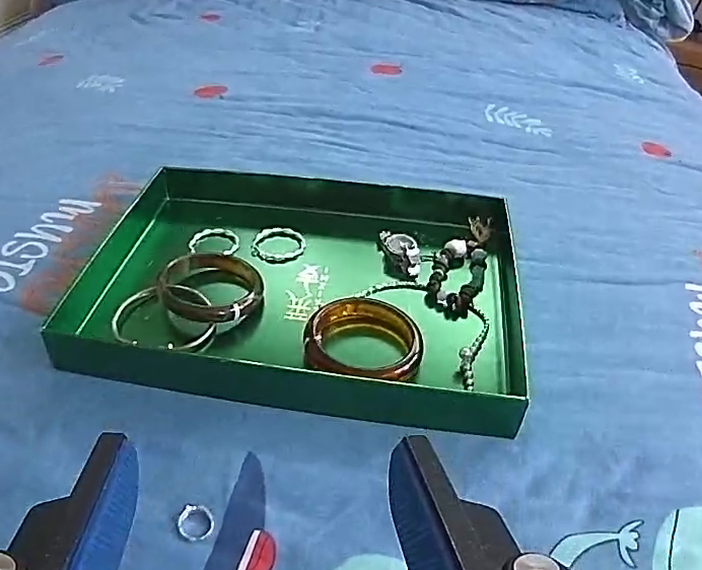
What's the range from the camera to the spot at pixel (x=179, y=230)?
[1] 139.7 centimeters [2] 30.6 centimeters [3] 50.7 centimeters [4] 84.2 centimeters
[3] 50.7 centimeters

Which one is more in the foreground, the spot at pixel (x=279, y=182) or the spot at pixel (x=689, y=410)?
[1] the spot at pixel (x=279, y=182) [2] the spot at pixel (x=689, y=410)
[2] the spot at pixel (x=689, y=410)

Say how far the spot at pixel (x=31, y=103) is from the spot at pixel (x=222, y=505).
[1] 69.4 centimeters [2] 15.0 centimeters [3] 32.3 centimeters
[1] 69.4 centimeters

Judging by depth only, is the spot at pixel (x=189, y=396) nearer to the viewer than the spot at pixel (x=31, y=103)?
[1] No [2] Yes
[2] Yes

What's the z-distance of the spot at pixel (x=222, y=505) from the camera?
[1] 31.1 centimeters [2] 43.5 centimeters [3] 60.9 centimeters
[1] 31.1 centimeters

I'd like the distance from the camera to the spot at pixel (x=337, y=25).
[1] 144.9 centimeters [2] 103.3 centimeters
[2] 103.3 centimeters

